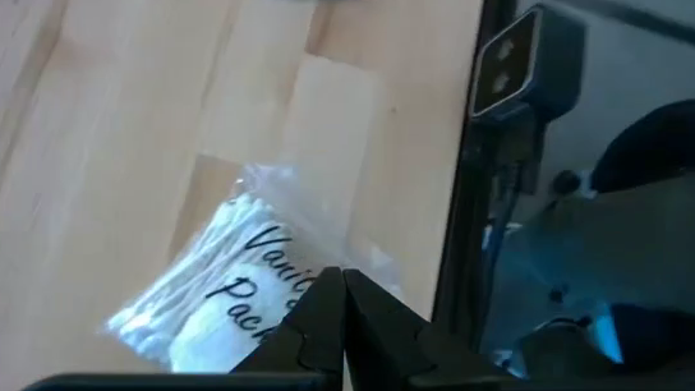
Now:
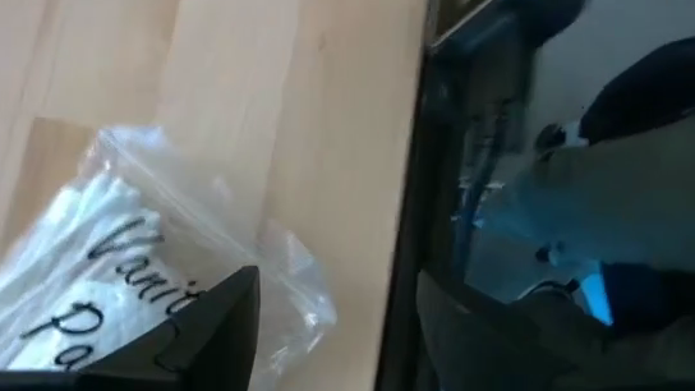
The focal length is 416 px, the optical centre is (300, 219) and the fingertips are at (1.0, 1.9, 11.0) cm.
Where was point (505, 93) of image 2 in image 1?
[523, 155]
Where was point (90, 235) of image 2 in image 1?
[241, 235]
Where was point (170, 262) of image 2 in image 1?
[295, 255]
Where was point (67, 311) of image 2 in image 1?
[232, 282]
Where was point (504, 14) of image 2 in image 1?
[524, 103]
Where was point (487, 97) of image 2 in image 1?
[511, 155]
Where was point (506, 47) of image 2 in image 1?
[525, 124]
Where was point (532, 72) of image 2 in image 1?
[543, 138]
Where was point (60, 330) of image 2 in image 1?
[229, 294]
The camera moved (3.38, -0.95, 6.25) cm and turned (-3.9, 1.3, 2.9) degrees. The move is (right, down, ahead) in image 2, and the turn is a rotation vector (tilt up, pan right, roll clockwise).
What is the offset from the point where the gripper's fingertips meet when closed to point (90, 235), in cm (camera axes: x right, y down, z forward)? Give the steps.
In image 1: (241, 235)
Lens distortion: small
With the camera's turn undone = (241, 235) rotated by (3.9, -1.3, -2.9) degrees = (232, 210)
Disparity in x = 232 - 90 = 142 px
Pixels from centre = 232 - 300 = -68 px
Depth = (focal length · move right - pixels from centre · move ahead) / disparity = (416 · 3.38 - (-68) · 6.25) / 142 = (1406.08 - (-425)) / 142 = 1831.08 / 142 = 12.9 cm
Right of the camera = (x - centre x) · depth / focal length = (90 - 300) · 12.9 / 416 = -6.5 cm
Down from the camera = (y - centre y) · depth / focal length = (235 - 219) · 12.9 / 416 = 0.5 cm
From the fingertips = (right, down, depth) - fingertips = (-6.5, 0.5, 12.9) - (1.0, 1.9, 11.0) = (-7.5, -1.4, 1.9) cm
If I closed now, would that point be between the fingertips? no
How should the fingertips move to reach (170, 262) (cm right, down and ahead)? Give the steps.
In image 1: (295, 255)
Lens distortion: small
With the camera's turn undone = (295, 255) rotated by (3.9, -1.3, -2.9) degrees = (287, 227)
Disparity in x = 287 - 170 = 117 px
Pixels from centre = 287 - 300 = -13 px
Depth = (focal length · move right - pixels from centre · move ahead) / disparity = (416 · 3.38 - (-13) · 6.25) / 117 = (1406.08 - (-81.25)) / 117 = 1487.33 / 117 = 12.7 cm
Right of the camera = (x - centre x) · depth / focal length = (170 - 300) · 12.7 / 416 = -4.0 cm
Down from the camera = (y - centre y) · depth / focal length = (262 - 219) · 12.7 / 416 = 1.3 cm
From the fingertips = (right, down, depth) - fingertips = (-4.0, 1.3, 12.7) - (1.0, 1.9, 11.0) = (-5.0, -0.6, 1.7) cm
If I closed now, would that point be between the fingertips? no
